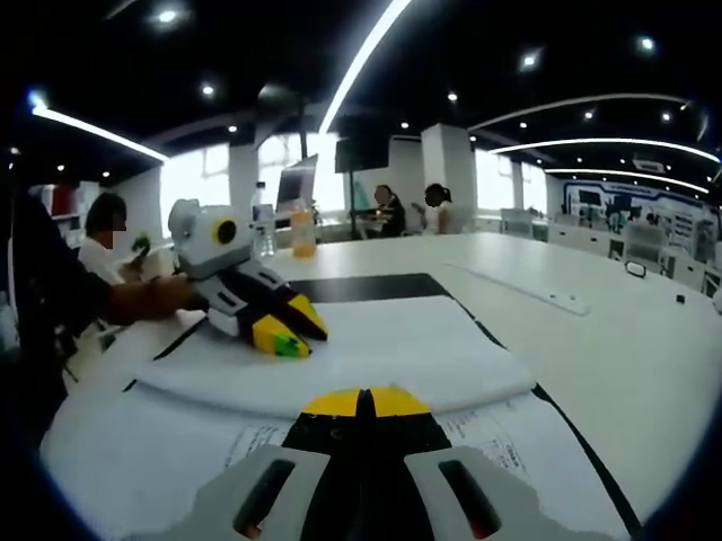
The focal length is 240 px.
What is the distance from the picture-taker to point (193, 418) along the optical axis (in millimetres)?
101

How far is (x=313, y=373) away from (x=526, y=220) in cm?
287.1

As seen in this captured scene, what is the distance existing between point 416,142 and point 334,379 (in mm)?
5188

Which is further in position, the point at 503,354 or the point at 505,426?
the point at 503,354

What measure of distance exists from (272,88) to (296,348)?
4.119 feet

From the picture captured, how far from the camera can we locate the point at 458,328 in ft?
0.68

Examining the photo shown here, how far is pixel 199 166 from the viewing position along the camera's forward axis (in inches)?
132.37

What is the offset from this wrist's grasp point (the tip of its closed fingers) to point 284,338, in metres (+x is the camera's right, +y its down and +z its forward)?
(-0.072, -0.009, 0.046)

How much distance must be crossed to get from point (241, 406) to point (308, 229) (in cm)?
53.6

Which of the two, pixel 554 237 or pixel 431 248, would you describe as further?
pixel 554 237

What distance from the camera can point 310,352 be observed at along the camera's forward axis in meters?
0.18

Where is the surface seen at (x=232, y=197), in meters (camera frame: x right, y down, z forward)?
(-2.401, -1.467, 3.743)

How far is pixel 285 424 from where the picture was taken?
110 mm

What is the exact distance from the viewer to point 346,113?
11.526ft

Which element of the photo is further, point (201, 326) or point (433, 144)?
point (433, 144)

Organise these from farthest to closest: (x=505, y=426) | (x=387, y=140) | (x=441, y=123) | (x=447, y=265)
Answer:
1. (x=441, y=123)
2. (x=387, y=140)
3. (x=447, y=265)
4. (x=505, y=426)

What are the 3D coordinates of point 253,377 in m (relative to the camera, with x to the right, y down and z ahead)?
(-0.081, 0.072, 0.151)

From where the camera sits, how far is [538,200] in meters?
4.82

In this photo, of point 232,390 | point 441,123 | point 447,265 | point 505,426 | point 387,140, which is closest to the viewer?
point 505,426

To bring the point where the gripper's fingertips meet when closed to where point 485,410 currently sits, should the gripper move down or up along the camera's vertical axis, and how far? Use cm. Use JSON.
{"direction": "down", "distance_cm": 2.1}

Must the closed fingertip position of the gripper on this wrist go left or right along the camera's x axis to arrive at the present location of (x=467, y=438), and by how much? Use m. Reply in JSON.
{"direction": "right", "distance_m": 0.041}

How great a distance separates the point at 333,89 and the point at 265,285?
3.71 meters

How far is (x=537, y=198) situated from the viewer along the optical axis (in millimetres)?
4811

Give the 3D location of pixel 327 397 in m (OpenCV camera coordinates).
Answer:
(-0.016, 0.051, 0.093)

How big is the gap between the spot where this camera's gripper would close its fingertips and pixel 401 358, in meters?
0.05

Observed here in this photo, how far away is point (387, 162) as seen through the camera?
1823 millimetres

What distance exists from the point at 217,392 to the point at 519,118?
523.4cm
